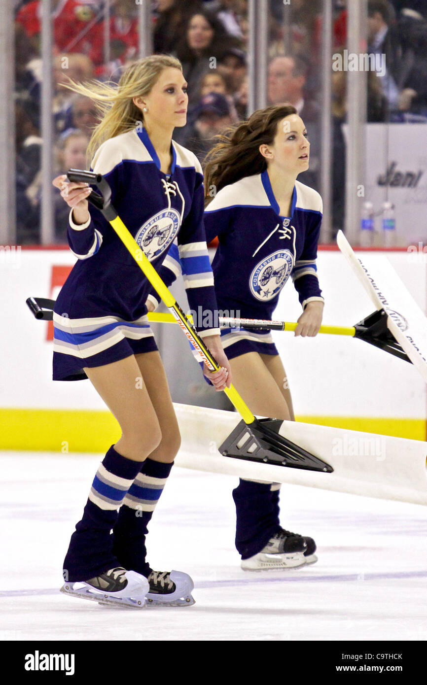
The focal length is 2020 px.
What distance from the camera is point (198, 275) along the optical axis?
4742 mm

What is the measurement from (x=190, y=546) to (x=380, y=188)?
5.70 metres

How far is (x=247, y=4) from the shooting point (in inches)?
493

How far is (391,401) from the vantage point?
31.0 feet

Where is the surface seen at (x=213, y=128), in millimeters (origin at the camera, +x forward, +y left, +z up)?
(12477, -2, 1320)

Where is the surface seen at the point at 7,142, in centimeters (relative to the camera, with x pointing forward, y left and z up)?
(1142, 117, 113)

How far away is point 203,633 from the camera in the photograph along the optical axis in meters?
4.05

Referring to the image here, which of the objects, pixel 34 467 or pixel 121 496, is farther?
pixel 34 467

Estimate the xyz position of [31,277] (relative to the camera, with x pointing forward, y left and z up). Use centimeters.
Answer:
(1019, 92, 33)

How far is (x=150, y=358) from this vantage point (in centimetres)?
466

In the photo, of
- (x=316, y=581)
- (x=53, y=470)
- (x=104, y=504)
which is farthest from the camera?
(x=53, y=470)

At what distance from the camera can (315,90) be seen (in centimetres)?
1195

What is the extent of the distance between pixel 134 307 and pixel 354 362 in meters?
5.02

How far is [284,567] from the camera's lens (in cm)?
557

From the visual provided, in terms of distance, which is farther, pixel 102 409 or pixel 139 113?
pixel 102 409

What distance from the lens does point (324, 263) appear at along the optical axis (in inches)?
385

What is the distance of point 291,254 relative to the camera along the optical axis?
5.63 meters

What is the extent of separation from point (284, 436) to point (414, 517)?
6.32 ft

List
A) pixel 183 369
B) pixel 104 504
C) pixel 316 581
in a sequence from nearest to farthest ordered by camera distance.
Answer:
pixel 104 504 → pixel 316 581 → pixel 183 369

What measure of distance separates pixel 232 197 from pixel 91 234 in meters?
1.37

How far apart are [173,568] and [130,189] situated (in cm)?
138

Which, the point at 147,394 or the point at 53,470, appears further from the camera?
the point at 53,470
